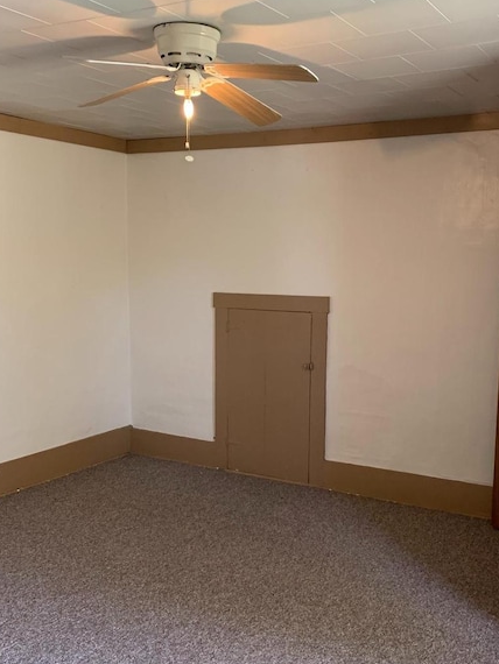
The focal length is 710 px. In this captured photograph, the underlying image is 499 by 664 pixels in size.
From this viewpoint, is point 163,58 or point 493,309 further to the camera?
point 493,309

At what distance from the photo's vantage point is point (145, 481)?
197 inches

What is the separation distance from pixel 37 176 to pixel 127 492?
221 centimetres

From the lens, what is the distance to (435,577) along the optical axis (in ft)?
11.5

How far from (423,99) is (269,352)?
6.64 feet

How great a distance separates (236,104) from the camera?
9.61ft

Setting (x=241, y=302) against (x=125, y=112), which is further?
(x=241, y=302)

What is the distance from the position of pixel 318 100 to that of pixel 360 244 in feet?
3.59

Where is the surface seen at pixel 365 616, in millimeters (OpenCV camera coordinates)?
(523, 1285, 3123)

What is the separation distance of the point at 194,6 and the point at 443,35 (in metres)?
0.96

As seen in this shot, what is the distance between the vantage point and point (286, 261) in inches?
195

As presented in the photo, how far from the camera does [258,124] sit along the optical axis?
10.3 feet

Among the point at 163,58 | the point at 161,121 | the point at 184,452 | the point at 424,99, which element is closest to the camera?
the point at 163,58

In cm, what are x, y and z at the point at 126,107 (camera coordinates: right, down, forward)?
(-70, -128, 416)

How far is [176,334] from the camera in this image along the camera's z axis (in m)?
5.48

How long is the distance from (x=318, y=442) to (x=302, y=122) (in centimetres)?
213

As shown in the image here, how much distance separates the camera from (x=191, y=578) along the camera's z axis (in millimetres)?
3509

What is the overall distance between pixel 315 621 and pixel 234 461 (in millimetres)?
2234

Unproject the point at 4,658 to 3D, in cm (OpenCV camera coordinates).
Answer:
(-97, 130, 281)

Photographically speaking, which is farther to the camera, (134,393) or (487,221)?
(134,393)

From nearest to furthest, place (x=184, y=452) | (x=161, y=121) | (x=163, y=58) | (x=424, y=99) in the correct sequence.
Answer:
(x=163, y=58), (x=424, y=99), (x=161, y=121), (x=184, y=452)

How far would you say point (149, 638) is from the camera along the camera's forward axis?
2.95m

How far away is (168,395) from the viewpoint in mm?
5566
